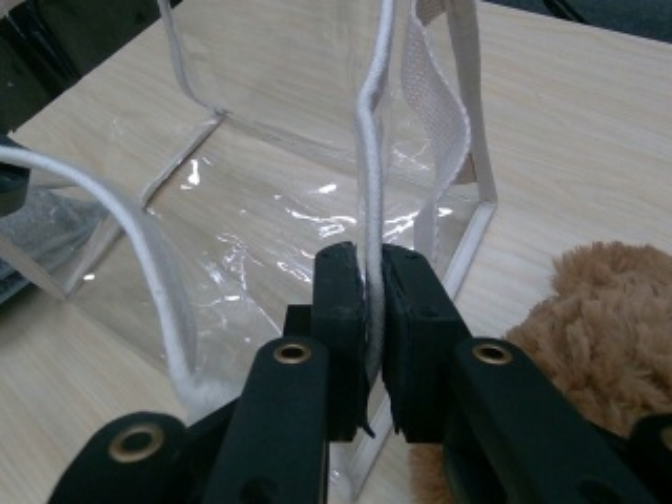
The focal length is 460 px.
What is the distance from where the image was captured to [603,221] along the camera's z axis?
0.287 metres

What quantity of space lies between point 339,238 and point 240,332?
91 mm

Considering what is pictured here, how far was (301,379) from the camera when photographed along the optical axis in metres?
0.064

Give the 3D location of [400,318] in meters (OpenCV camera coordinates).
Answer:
(0.011, 0.012, 0.080)

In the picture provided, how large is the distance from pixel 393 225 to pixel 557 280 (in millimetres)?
137

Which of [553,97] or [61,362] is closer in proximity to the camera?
[61,362]

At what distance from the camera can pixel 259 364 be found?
0.222ft

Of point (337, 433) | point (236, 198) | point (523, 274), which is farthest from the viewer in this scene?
point (236, 198)

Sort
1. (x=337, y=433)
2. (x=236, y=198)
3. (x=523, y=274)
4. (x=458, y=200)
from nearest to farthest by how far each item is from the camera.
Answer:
(x=337, y=433)
(x=523, y=274)
(x=458, y=200)
(x=236, y=198)

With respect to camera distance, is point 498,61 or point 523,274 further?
point 498,61

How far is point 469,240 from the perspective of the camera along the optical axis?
294mm

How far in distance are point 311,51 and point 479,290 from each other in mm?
281

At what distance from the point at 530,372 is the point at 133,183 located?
36.9cm

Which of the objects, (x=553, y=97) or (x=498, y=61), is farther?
(x=498, y=61)

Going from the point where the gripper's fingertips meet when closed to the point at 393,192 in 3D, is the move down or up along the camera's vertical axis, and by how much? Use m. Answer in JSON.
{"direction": "up", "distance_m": 0.049}

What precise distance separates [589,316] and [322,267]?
10.1 centimetres

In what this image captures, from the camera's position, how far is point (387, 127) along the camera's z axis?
1.140ft

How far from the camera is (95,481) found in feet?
0.161

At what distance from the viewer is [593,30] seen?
38.2 centimetres

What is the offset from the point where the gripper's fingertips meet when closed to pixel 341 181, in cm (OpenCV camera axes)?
(-0.3, -5.8, 22.5)

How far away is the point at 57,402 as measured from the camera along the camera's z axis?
280 millimetres

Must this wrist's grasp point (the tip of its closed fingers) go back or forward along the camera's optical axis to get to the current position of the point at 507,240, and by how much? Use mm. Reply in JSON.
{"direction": "forward", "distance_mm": 178}

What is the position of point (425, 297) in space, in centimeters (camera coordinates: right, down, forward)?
(1.6, 0.8, 8.3)

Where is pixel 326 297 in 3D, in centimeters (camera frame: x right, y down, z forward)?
(-0.2, 0.8, 8.3)

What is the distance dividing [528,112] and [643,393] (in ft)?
0.901

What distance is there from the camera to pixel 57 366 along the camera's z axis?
0.294 meters

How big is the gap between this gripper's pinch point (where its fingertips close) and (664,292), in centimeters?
10.8
